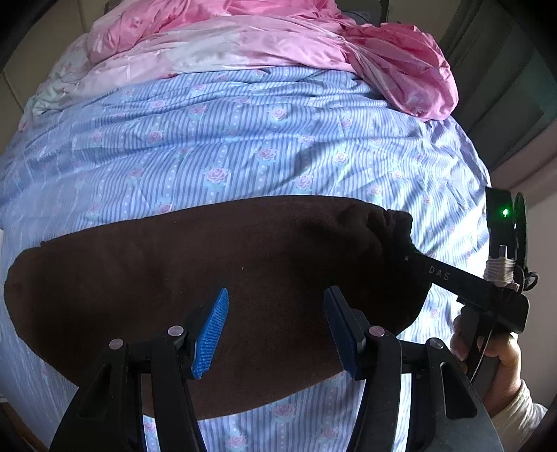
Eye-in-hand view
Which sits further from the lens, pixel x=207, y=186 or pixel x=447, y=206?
pixel x=447, y=206
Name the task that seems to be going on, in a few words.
Folding or spreading a brown garment
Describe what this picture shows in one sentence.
A dark brown garment lies on a blue and white striped, floral bed sheet with pink fabric at the far end, while a hand at the right holds a black gripper device and black gripper parts with blue tips show at the bottom.
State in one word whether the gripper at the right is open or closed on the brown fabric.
Closed
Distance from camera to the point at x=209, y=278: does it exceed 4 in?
yes
